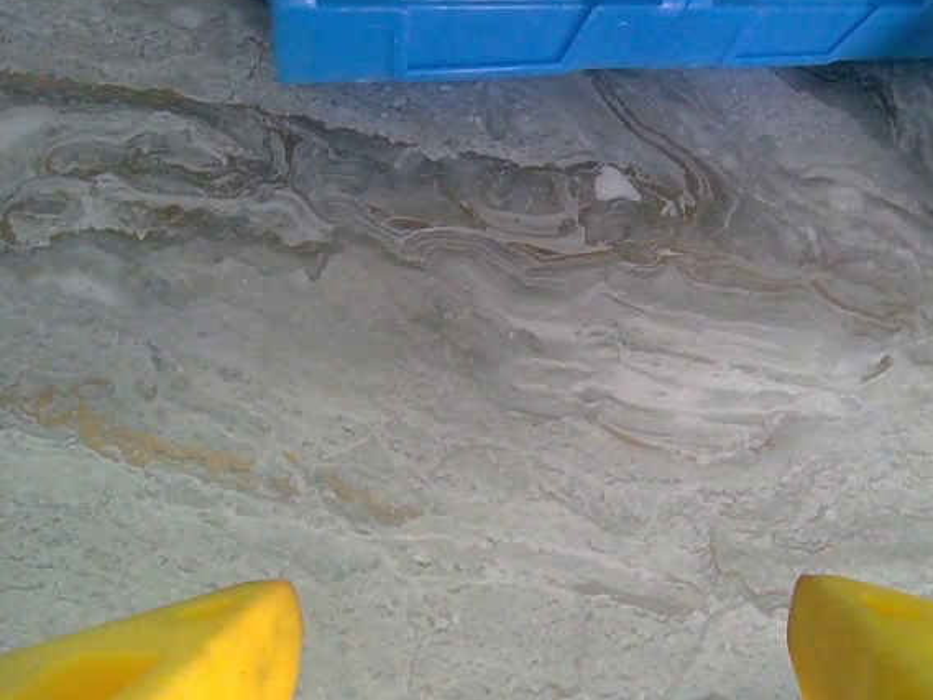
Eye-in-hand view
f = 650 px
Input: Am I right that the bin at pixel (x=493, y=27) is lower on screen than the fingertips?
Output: No.
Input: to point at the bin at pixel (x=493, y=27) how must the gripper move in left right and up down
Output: Shift 0.7 inches left and 3.3 inches up.
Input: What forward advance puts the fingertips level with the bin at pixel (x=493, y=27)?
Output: It's 7.5 inches.
